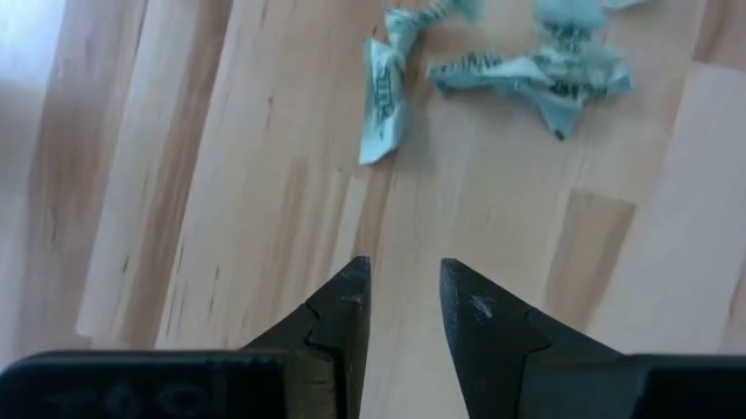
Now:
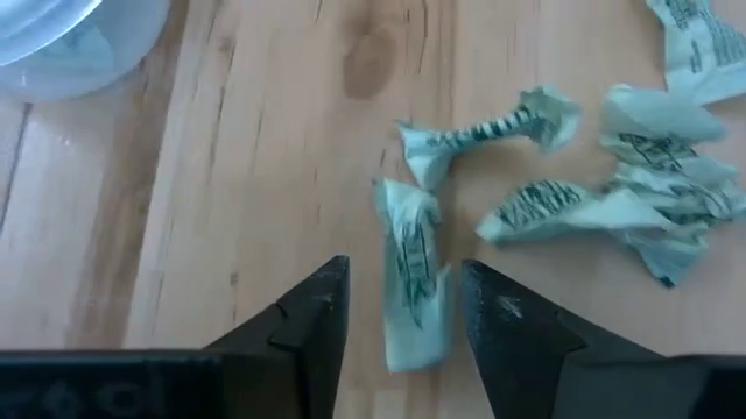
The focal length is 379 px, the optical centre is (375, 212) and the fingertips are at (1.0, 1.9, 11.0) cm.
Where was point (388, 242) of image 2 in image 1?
[369, 82]
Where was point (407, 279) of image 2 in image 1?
[378, 107]
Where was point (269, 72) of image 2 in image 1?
out of view
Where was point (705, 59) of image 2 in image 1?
out of view
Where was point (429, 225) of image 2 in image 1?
[396, 71]
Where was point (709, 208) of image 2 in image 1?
[589, 78]
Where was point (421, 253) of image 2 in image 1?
[387, 88]
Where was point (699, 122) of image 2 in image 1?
[589, 14]
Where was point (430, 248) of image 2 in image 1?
[394, 87]
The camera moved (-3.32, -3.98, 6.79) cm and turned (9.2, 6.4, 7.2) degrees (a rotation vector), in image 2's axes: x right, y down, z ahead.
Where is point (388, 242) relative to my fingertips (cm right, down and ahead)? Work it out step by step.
Same point in image 1: (369, 82)
Lens distortion: small
With the camera's turn undone = (369, 82) rotated by (-9.2, -6.4, -7.2) degrees = (315, 150)
Disparity in y = 150 - 242 = -92 px
Pixels from centre = 150 - 212 = -62 px
Depth = (focal length · move down - pixels from centre · move ahead) / disparity = (379 · (-3.98) - (-62) · 6.79) / (-92) = (-1508.42 - (-420.98)) / (-92) = -1087.44 / (-92) = 11.8 cm
Right of the camera = (x - centre x) · depth / focal length = (388 - 375) · 11.8 / 379 = 0.4 cm
Down from the camera = (y - centre y) · depth / focal length = (242 - 212) · 11.8 / 379 = 0.9 cm
Offset = (right, down, depth) - fingertips = (0.4, 0.9, 11.8) - (1.0, 1.9, 11.0) = (-0.6, -1.0, 0.8) cm
Between the fingers? maybe
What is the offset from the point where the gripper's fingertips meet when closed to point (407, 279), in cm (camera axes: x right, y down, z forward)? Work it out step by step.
Same point in image 1: (378, 107)
Lens distortion: small
With the camera's turn undone = (378, 107) rotated by (-9.2, -6.4, -7.2) degrees = (327, 173)
Disparity in y = 173 - 279 = -106 px
Pixels from centre = 173 - 212 = -39 px
Depth = (focal length · move down - pixels from centre · move ahead) / disparity = (379 · (-3.98) - (-39) · 6.79) / (-106) = (-1508.42 - (-264.81)) / (-106) = -1243.61 / (-106) = 11.7 cm
Right of the camera = (x - centre x) · depth / focal length = (407 - 375) · 11.7 / 379 = 1.0 cm
Down from the camera = (y - centre y) · depth / focal length = (279 - 212) · 11.7 / 379 = 2.1 cm
Offset = (right, down, depth) - fingertips = (1.0, 2.1, 11.7) - (1.0, 1.9, 11.0) = (0.0, 0.2, 0.7) cm
Between the fingers? maybe
